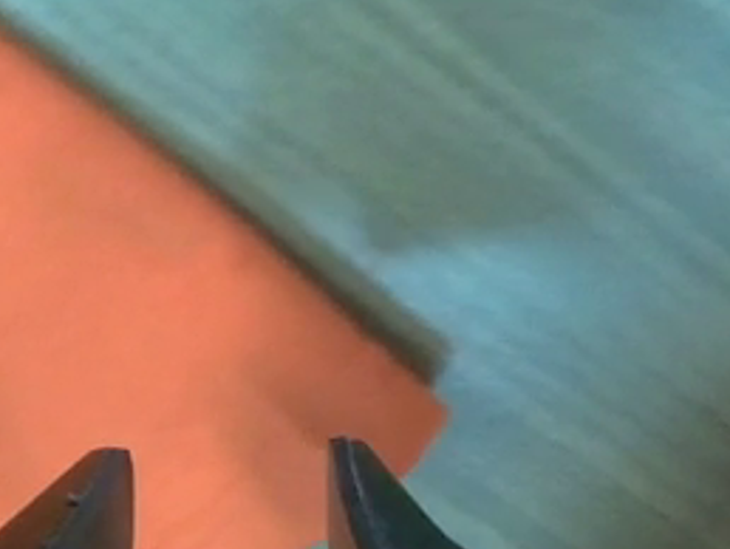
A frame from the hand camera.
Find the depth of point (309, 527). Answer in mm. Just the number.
205
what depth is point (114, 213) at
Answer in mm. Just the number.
179
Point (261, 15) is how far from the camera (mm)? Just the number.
163
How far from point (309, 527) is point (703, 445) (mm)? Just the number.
70
